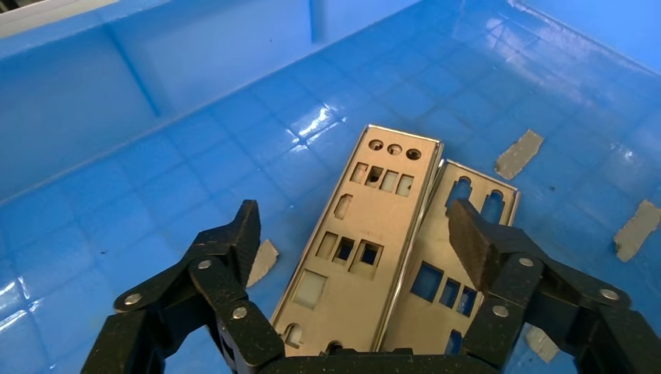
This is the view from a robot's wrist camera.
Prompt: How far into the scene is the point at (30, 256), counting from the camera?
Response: 195 millimetres.

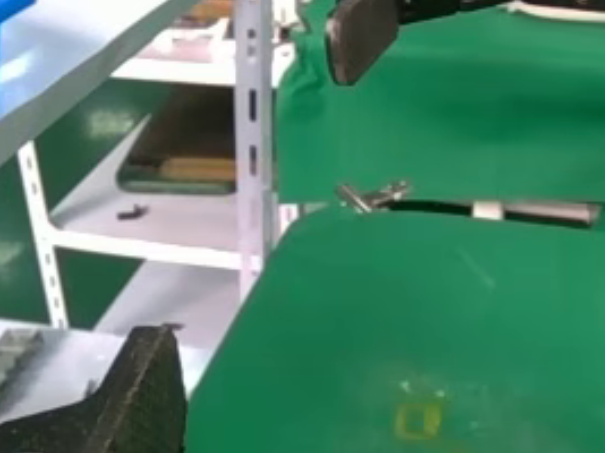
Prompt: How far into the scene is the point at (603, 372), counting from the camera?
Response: 713 millimetres.

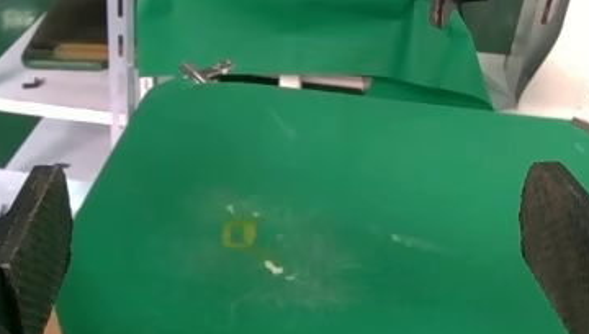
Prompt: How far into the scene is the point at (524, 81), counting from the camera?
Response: 2045 millimetres.

